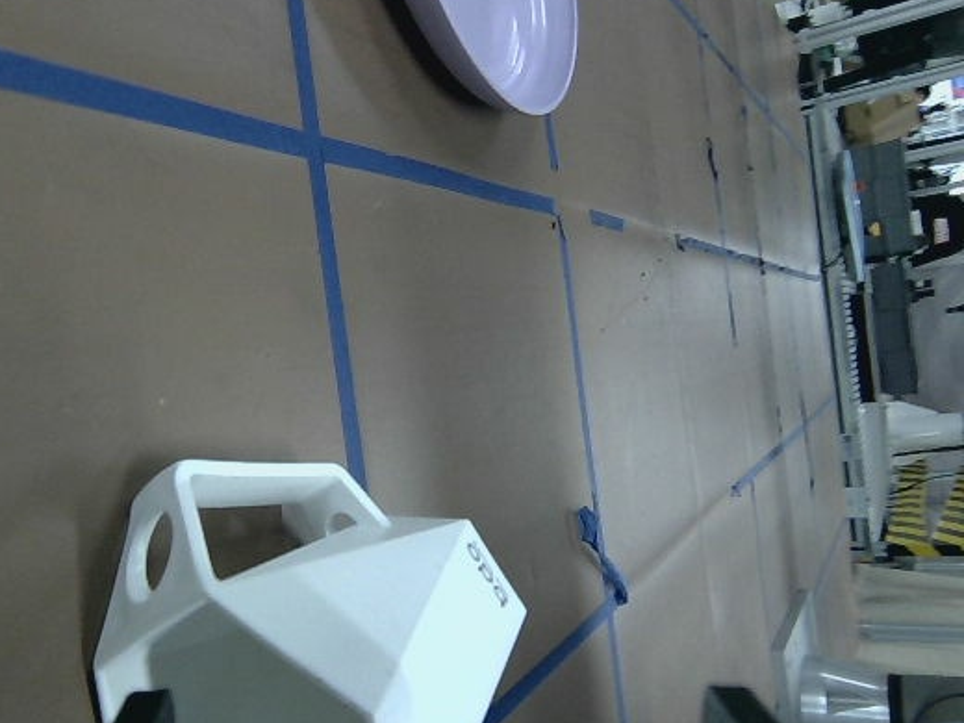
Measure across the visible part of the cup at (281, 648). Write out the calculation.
Real size ≈ 11.2 cm
Edges: (99, 643), (511, 655)
Size in the image = √((511 − 99)² + (655 − 643)²) = 412 px
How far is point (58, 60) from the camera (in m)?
0.220
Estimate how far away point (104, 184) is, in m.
0.228
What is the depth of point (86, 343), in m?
0.217
